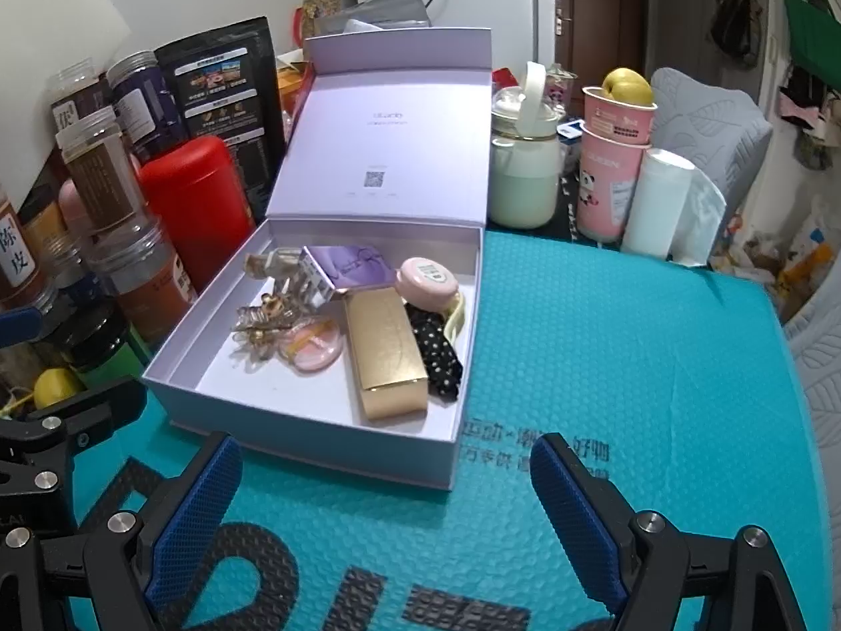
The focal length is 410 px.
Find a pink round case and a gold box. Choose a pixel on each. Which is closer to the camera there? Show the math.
Pink round case: at (429, 279), depth ≈ 31.6 cm
Gold box: at (385, 355), depth ≈ 27.7 cm
Depths: 27.7 < 31.6
Answer: gold box
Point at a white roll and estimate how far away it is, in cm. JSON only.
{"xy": [658, 202], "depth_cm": 35.9}
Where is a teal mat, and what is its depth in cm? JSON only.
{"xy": [627, 346], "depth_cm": 31.1}
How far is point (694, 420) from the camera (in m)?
0.249
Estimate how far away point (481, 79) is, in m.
0.407
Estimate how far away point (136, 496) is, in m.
0.245
